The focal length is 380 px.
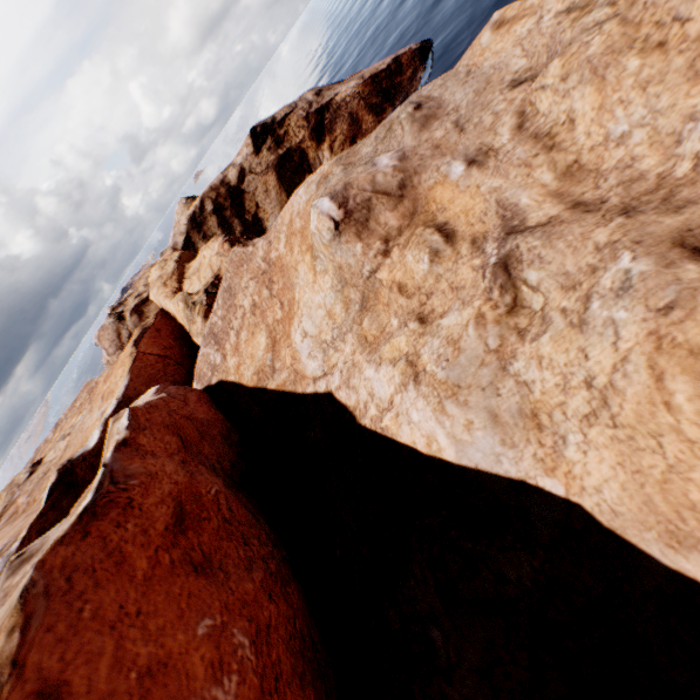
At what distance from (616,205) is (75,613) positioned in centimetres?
1412

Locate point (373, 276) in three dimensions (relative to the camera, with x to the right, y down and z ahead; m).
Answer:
(0.91, -2.93, 14.78)

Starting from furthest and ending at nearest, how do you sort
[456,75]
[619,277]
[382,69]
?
[382,69]
[456,75]
[619,277]

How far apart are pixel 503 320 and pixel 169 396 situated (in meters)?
16.6

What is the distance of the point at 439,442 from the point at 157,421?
38.2 feet

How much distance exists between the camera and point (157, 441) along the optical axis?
13.9 m

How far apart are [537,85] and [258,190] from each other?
37075 millimetres

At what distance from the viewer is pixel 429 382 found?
37.4 ft

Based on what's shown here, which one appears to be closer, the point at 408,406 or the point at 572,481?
the point at 572,481

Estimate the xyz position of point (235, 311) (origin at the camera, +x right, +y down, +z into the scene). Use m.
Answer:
(-6.70, -2.28, 21.71)

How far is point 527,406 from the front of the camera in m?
9.36

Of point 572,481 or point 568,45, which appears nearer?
point 572,481

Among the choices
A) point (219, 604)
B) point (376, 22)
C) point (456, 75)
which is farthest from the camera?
point (376, 22)

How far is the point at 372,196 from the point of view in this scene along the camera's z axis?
14295mm

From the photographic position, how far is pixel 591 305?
27.4 feet

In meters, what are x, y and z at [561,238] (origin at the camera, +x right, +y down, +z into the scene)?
(5.37, -2.85, 9.64)

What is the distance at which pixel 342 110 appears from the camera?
40.8 meters

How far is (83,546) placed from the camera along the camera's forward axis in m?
7.65

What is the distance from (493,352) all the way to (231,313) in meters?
16.0

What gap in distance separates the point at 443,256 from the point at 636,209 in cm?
522

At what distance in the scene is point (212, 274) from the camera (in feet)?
107

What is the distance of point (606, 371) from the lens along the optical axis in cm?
774

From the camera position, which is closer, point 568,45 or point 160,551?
point 160,551
